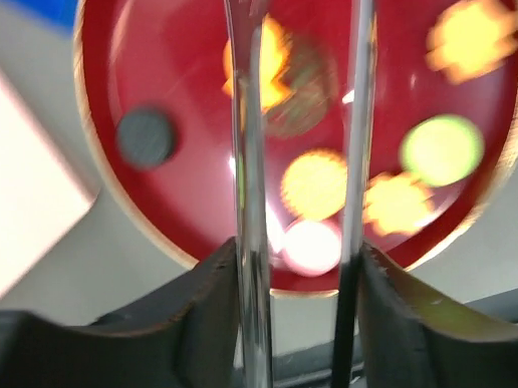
Query: If we cropped this photo down to only its left half, would the part of the plate at (151, 38) still be in it? Return JSON.
Result: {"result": "yes"}
Query: To move the orange flower cookie at (469, 41) closer to the middle of the picture, which way would it have to go, right or left? Return JSON.
Result: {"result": "left"}
